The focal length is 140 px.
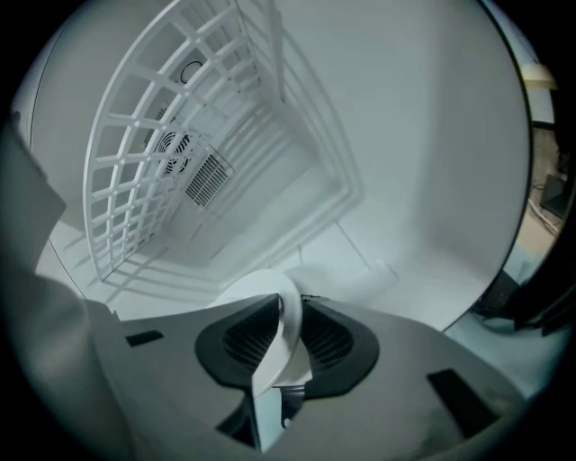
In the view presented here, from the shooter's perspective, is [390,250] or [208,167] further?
[208,167]

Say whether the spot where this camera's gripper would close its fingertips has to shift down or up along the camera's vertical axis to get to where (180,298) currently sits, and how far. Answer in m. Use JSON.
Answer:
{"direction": "down", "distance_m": 0.078}

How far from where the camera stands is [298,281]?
147 mm

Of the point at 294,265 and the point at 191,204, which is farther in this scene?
the point at 191,204

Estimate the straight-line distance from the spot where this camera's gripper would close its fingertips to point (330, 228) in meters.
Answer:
0.105

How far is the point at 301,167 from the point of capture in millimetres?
192

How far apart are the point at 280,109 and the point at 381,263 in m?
0.215

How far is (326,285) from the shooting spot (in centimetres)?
11.6

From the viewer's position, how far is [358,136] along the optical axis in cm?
9.0

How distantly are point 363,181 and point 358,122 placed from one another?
0.072 meters

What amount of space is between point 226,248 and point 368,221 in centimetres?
24.5

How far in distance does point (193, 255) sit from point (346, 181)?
327mm

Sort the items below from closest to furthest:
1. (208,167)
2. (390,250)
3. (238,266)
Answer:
(390,250), (208,167), (238,266)

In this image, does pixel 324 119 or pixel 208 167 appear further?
pixel 208 167

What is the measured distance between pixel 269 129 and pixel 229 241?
0.666 ft

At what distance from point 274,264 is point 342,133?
190 mm

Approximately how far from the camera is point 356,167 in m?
0.129

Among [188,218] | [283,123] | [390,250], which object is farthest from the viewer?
[188,218]

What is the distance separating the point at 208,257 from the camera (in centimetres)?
26.2

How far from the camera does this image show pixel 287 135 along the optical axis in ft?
0.563

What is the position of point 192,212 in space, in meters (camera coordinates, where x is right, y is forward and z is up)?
(-0.180, 0.222, 0.029)

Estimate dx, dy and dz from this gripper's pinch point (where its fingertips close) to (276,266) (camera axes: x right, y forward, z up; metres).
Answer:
(-0.012, 0.095, -0.004)

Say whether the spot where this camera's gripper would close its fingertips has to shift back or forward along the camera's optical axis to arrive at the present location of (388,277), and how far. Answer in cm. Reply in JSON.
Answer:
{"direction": "back", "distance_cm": 2.6}

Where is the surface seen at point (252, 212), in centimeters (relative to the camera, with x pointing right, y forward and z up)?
(-6.1, 22.3, 2.6)

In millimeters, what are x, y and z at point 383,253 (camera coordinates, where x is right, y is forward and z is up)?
(75, 94, -20)

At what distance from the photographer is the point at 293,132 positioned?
0.169 metres

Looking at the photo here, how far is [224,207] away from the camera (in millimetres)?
219
